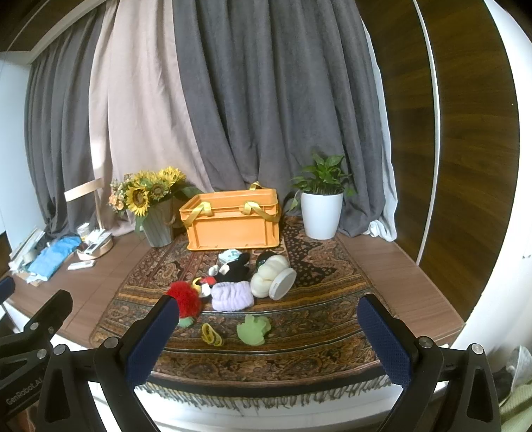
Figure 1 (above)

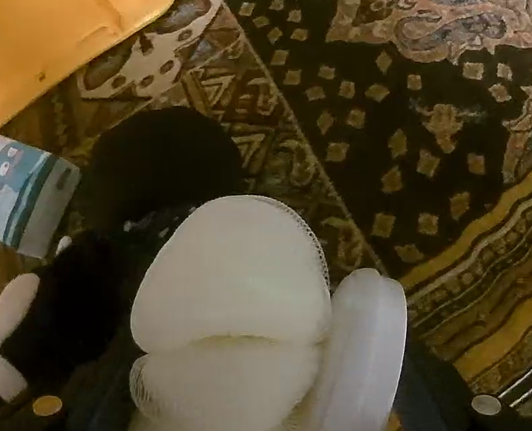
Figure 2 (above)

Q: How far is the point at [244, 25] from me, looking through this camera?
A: 0.210 m.
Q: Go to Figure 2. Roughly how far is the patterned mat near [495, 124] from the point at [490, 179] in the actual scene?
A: 0.026 m
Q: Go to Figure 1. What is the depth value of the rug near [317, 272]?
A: The camera is 0.527 m from the rug near [317, 272].
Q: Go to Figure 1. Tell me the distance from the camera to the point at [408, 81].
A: Maybe 0.444 m.
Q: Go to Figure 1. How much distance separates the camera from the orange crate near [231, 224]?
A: About 0.631 m.
